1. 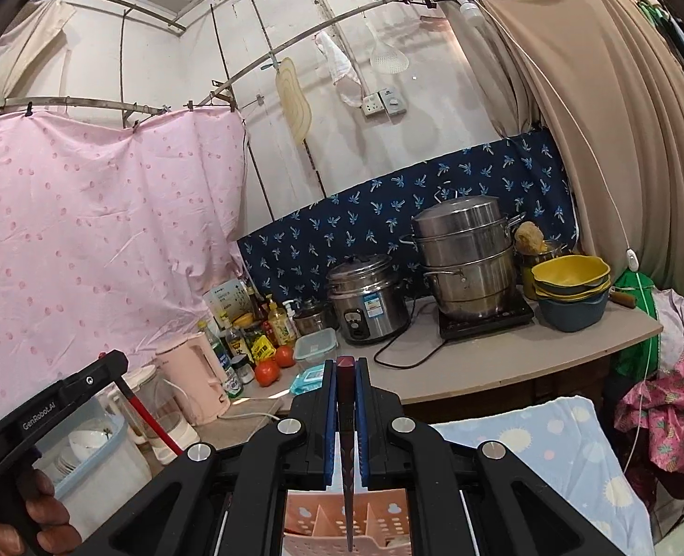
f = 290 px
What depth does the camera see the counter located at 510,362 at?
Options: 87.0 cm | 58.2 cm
58.2 cm
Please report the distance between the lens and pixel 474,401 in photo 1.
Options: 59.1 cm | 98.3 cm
59.1 cm
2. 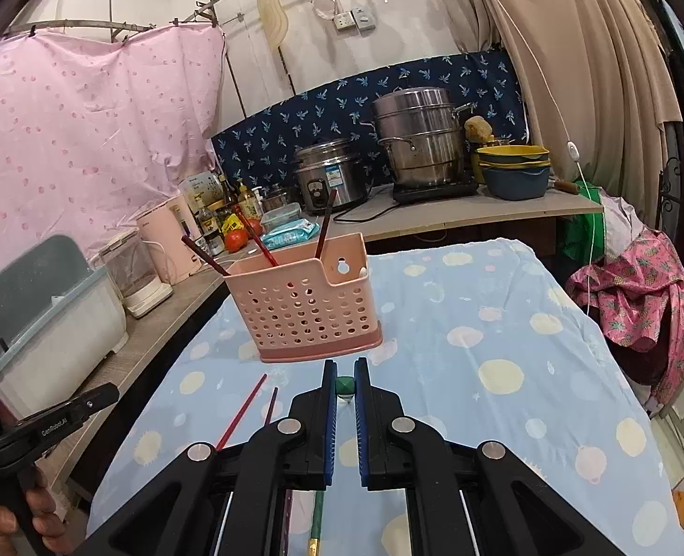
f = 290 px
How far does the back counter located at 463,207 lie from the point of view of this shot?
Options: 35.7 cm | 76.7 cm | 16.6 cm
76.7 cm
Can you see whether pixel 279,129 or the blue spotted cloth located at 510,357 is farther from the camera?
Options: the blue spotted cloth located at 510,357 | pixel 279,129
pixel 279,129
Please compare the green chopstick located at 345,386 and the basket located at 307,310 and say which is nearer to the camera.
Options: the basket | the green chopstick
the green chopstick
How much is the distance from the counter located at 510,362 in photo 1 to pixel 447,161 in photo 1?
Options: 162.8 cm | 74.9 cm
74.9 cm
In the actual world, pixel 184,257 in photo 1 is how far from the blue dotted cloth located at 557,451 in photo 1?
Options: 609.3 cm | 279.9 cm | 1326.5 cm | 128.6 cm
128.6 cm
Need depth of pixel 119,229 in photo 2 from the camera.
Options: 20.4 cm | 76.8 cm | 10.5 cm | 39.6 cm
76.8 cm
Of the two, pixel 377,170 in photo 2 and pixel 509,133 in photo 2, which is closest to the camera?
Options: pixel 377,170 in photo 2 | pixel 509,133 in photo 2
pixel 509,133 in photo 2
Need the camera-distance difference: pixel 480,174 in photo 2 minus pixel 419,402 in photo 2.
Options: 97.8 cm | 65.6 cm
65.6 cm
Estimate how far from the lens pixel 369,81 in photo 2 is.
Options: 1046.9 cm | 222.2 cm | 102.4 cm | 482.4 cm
102.4 cm
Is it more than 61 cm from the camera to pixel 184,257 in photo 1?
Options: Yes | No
Yes
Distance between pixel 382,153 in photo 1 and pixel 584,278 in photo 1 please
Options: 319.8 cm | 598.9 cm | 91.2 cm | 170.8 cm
91.2 cm
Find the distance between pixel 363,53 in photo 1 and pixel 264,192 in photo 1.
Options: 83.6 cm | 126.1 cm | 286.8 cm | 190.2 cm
83.6 cm
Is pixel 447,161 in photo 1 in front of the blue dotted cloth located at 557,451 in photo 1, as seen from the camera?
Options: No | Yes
No
